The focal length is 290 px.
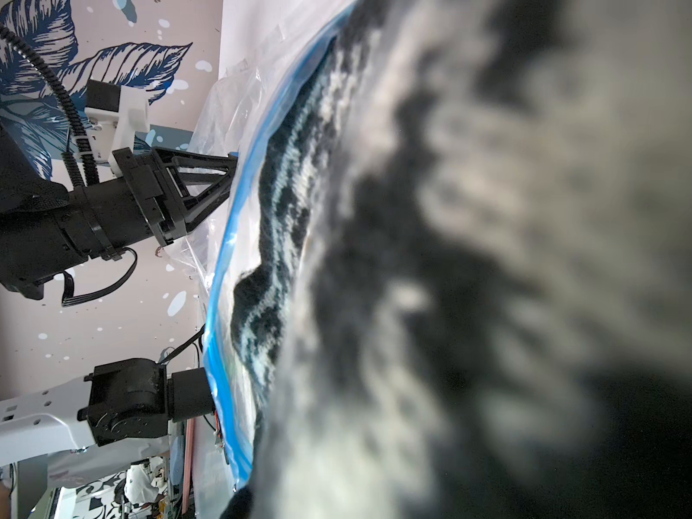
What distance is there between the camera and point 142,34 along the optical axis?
0.47 m

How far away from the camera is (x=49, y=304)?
553mm

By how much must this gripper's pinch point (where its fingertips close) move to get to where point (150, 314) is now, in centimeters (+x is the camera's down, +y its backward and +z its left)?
(6.5, -55.4, 43.9)

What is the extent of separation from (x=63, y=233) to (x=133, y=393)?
216 mm

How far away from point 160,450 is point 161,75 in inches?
21.75

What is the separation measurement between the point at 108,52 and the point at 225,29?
206 mm

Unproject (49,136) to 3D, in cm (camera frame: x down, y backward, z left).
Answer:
(-18.4, -46.5, 47.8)

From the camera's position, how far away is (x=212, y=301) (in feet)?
0.45

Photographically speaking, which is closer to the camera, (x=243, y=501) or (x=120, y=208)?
(x=243, y=501)

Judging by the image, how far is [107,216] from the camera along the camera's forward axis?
221 millimetres

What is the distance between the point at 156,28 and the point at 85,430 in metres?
0.56

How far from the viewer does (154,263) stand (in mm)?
616

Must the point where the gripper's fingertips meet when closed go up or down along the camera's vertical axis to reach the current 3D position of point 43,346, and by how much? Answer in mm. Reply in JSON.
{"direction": "down", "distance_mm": 110}

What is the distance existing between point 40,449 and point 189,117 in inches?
19.62

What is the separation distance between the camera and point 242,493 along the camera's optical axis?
0.269 ft

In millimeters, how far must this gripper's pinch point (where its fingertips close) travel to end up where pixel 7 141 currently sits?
266

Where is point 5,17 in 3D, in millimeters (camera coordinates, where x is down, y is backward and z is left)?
(-313, -400, 474)

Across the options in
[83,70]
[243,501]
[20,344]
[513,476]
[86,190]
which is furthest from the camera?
[20,344]

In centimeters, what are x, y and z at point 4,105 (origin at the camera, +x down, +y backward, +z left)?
(-21.4, -42.9, 51.0)

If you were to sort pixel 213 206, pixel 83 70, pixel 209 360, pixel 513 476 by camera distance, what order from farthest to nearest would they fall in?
pixel 83 70, pixel 213 206, pixel 209 360, pixel 513 476

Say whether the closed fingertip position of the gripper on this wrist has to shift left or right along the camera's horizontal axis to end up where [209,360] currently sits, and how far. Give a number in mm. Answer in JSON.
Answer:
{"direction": "left", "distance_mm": 64}

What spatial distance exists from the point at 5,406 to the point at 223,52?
1.617ft

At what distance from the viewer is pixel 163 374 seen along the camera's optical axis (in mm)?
397

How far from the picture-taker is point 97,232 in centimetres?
21.8

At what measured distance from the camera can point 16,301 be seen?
0.53 m

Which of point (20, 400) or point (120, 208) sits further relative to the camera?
point (20, 400)

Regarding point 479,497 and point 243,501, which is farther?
point 243,501
